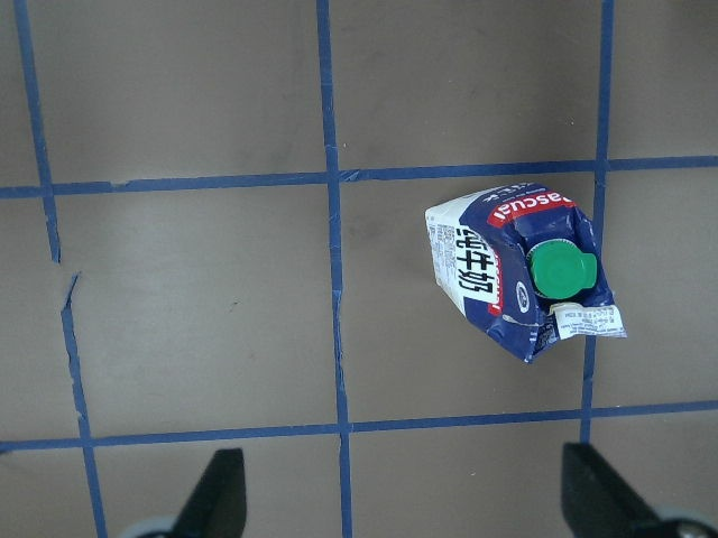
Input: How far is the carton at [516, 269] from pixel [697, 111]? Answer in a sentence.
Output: Measured point to point, the carton at [516, 269] and pixel [697, 111] are 29.2 centimeters apart.
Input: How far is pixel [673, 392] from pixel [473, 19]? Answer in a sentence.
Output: Measured point to point, pixel [673, 392] and pixel [473, 19] are 39.6 centimeters apart.
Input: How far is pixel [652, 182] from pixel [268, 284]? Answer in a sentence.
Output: Measured point to point, pixel [652, 182] and pixel [268, 284] are 35.2 centimeters apart.
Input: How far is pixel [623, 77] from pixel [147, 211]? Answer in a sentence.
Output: Measured point to point, pixel [623, 77] and pixel [147, 211] are 42.1 centimeters apart.
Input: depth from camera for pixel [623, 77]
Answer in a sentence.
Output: The camera is separated from pixel [623, 77] by 44.1 centimeters.
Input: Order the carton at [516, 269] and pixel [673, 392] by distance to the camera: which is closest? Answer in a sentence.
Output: For the carton at [516, 269] versus pixel [673, 392], closer to the camera is the carton at [516, 269].
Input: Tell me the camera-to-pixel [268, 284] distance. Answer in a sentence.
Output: Pixel [268, 284] sits 46.7 centimeters from the camera.
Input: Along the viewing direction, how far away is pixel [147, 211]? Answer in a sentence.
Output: The distance from the camera to pixel [147, 211] is 45.0 centimeters.
